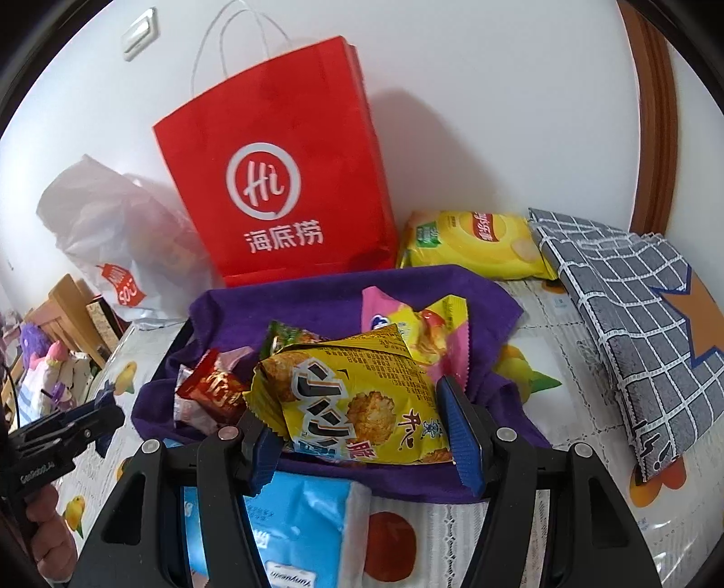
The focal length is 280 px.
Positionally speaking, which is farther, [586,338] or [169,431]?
[586,338]

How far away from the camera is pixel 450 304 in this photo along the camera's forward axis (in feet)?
0.691

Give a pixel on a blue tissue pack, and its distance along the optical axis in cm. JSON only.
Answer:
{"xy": [290, 534], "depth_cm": 10.1}

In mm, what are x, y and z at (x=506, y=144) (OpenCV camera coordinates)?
(187, -221, 295)

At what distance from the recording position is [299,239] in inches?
11.10

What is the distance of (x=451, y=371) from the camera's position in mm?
185

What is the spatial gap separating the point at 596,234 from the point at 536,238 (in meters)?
0.141

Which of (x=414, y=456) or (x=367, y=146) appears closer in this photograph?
(x=414, y=456)

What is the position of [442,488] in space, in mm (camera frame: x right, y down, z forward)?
(43, 105, 133)

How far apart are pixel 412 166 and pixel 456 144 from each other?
68mm

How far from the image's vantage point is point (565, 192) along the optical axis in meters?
0.320

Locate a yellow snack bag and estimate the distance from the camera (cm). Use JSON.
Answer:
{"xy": [356, 403], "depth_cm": 8.5}

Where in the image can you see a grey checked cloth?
[634,324]

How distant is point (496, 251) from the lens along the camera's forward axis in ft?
0.935

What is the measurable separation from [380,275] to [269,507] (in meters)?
0.234

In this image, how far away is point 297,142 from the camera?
0.211m

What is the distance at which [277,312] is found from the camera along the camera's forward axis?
323 millimetres

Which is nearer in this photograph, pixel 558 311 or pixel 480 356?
pixel 480 356

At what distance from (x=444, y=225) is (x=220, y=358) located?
0.278 m

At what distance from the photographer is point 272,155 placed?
0.727ft

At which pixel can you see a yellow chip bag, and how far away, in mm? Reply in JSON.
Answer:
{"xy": [476, 245], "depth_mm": 292}
